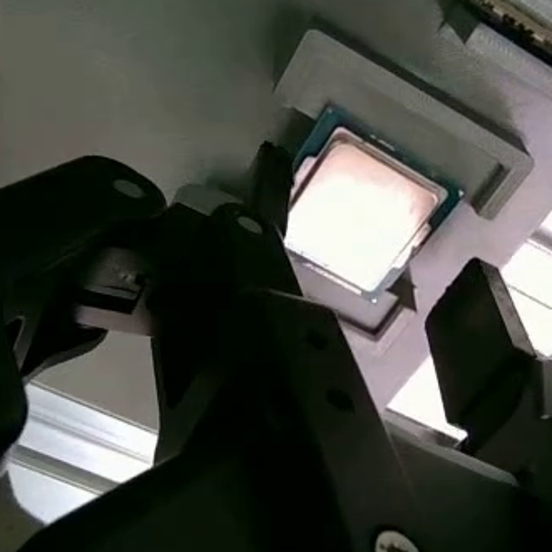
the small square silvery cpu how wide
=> 3.4 centimeters
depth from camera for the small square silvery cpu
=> 15.2 centimeters
